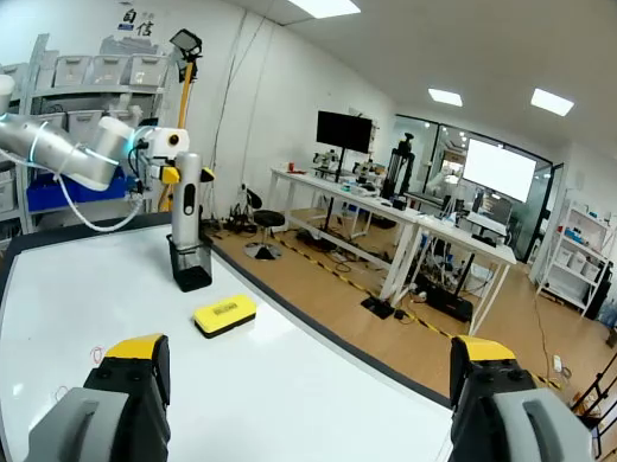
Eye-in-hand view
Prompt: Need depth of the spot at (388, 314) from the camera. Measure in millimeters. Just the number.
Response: 1775

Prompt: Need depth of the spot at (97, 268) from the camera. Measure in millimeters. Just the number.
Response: 417

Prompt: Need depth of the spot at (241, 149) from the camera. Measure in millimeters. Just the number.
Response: 2799

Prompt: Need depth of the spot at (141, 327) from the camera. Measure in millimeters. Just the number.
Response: 326

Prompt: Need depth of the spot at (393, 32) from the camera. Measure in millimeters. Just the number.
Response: 2111

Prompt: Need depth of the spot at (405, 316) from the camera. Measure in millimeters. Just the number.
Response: 1798

